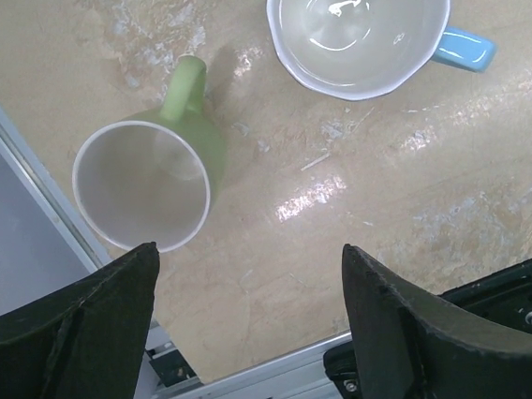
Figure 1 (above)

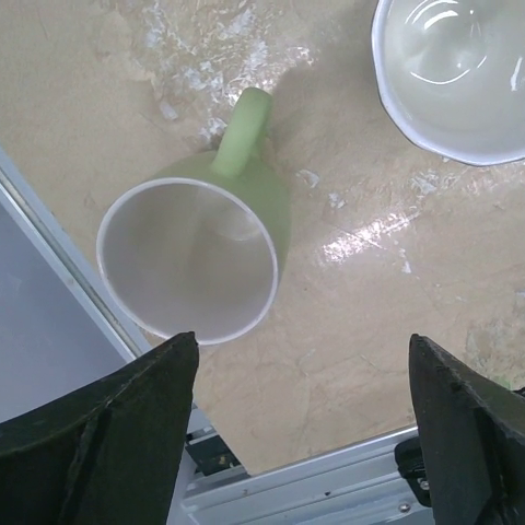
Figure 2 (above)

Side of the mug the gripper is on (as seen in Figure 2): left
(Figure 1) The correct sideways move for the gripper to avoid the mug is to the left.
